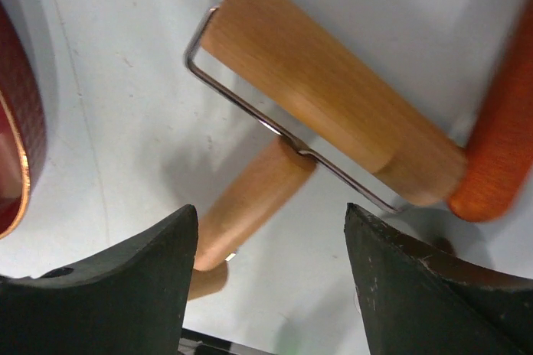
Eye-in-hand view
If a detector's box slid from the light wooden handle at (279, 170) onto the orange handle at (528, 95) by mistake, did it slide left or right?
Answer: right
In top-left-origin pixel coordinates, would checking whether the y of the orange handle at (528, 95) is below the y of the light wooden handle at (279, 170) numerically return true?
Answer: yes
